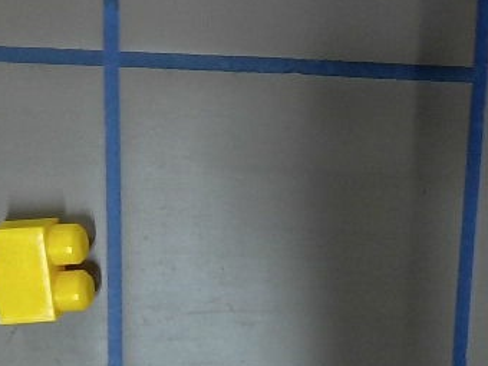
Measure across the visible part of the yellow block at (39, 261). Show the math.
True span: about 6.5 cm
Edges: (34, 220), (47, 320)
Span in the image = sqrt((47 - 34)^2 + (320 - 220)^2) = 101 px
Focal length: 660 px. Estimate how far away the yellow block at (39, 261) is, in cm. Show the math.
Distance = focal length * true span / span in the image = 660 * 6.5 / 101 = 42.5 cm
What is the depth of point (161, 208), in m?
0.451
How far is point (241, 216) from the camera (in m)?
0.452
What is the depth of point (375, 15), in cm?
43.1
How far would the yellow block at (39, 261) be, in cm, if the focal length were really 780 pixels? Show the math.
Distance = focal length * true span / span in the image = 780 * 6.5 / 101 = 50.2 cm
